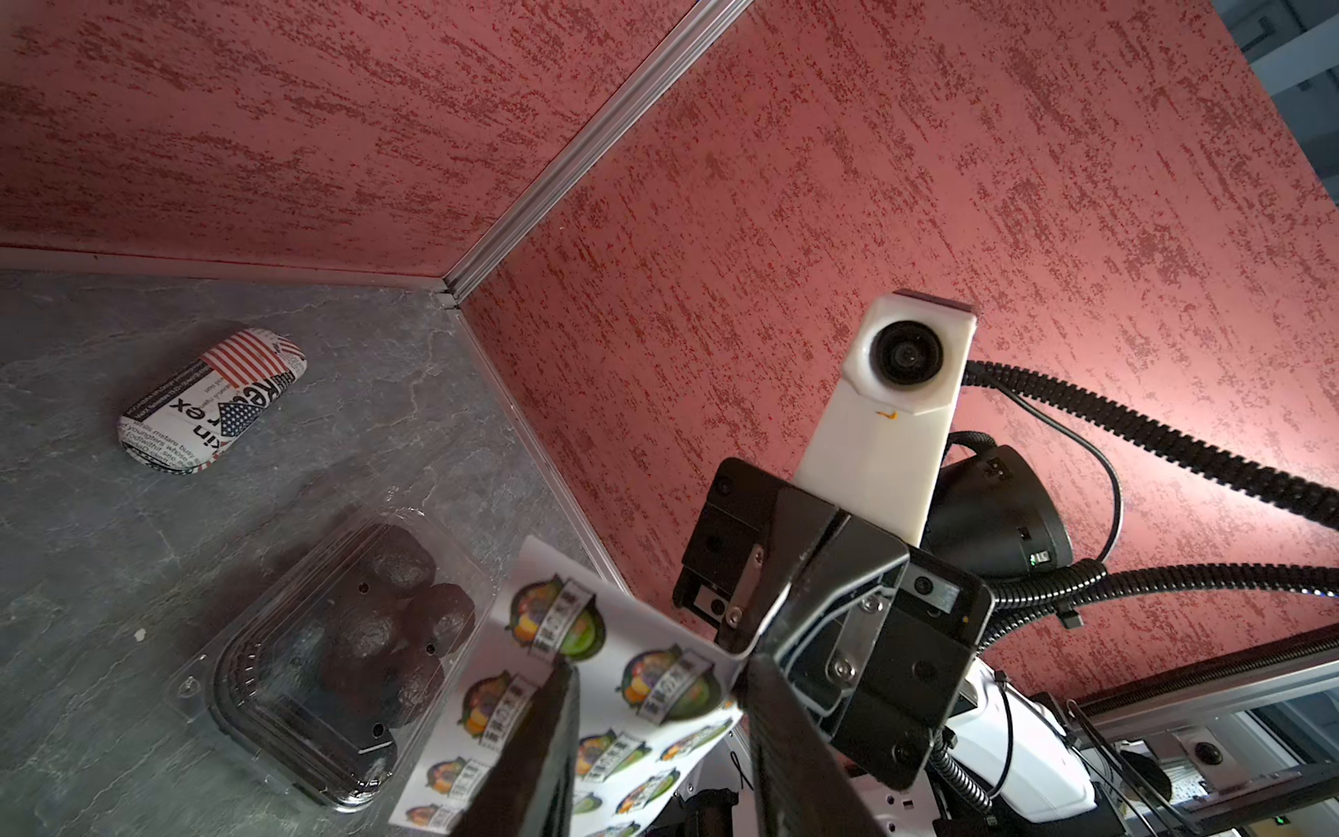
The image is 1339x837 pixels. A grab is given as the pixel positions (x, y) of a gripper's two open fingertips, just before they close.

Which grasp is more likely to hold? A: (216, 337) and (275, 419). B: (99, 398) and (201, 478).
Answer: A

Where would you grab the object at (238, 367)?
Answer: [[169, 368], [267, 428]]

